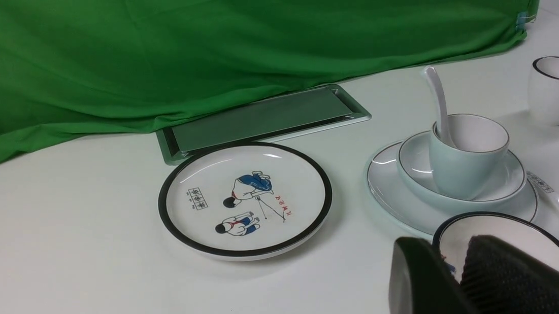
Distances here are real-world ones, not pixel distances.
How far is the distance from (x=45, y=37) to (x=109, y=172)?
18.2cm

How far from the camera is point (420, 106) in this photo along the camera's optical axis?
689 millimetres

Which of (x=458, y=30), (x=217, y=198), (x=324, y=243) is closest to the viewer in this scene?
(x=324, y=243)

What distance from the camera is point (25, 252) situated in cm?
46.7

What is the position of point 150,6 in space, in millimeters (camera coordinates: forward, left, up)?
(582, 164, 192)

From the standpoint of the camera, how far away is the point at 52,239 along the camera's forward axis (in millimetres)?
481

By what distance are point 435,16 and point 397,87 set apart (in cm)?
14.4

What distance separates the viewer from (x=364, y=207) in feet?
1.684

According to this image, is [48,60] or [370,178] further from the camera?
[48,60]

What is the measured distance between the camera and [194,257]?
0.458 metres

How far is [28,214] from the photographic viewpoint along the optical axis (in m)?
0.513

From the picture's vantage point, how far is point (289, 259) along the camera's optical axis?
1.485 ft

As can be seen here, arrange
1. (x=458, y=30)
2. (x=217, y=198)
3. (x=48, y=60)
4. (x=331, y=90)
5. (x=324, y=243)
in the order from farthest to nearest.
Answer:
(x=458, y=30)
(x=331, y=90)
(x=48, y=60)
(x=217, y=198)
(x=324, y=243)

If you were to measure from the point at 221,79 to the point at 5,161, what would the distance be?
308 mm

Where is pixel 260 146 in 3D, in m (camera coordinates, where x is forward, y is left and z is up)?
(0.573, 0.024, 0.013)

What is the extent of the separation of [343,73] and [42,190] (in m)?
0.473

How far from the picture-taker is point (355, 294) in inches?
16.52

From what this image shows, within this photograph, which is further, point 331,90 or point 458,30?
point 458,30

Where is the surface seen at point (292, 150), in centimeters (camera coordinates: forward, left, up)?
(56.2, -1.6, 0.8)

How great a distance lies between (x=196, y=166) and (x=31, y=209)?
7.51 inches

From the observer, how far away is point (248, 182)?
540 mm

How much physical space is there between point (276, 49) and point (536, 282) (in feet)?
2.053
